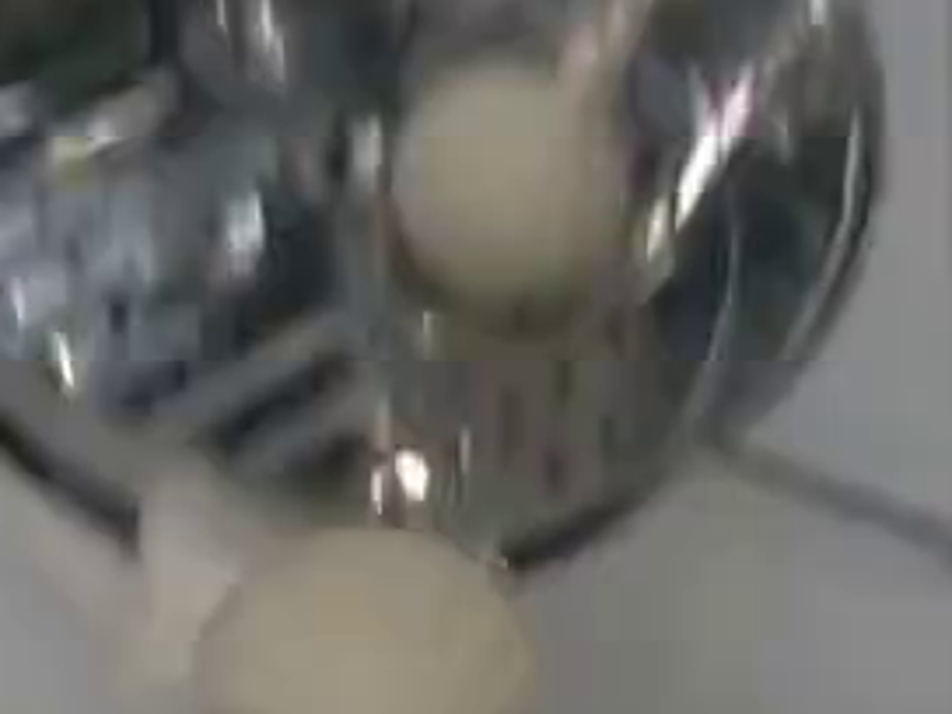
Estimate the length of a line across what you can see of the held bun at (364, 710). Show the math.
True span: about 5.4 cm
Edges: (201, 710), (523, 710)
Span in the image = 523 - 201 = 322 px
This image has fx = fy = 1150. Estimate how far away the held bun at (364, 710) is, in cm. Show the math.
Distance from the camera = focal length * true span / span in the image = 1150 * 5.4 / 322 = 19.3 cm
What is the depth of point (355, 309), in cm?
35.1
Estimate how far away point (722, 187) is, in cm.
32.4
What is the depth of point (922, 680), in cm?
50.5
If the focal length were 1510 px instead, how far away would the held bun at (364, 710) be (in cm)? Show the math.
Distance from the camera = focal length * true span / span in the image = 1510 * 5.4 / 322 = 25.3 cm
